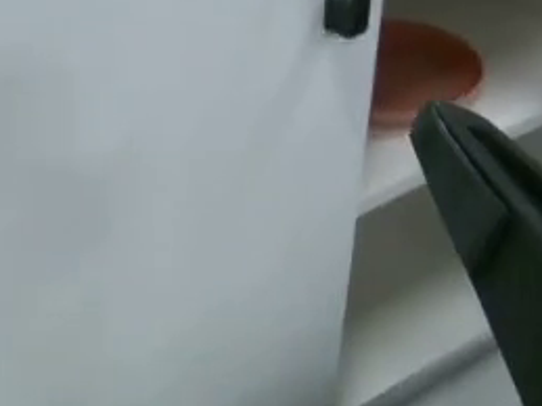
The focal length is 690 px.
Tell me which of the surface at 9,38 and the surface at 296,191 sits nearer to the lens.
1: the surface at 296,191
2: the surface at 9,38
2
Give me the depth of the surface at 30,346.
1: 80 centimeters
2: 37 centimeters
2
What's the straight distance from the surface at 381,325 over to the surface at 296,191?
1: 41 centimeters
2: 58 centimeters
1
Give me the range from the camera to the surface at 340,44.
1: 83 centimeters
2: 364 centimeters
3: 40 centimeters
4: 174 centimeters
3
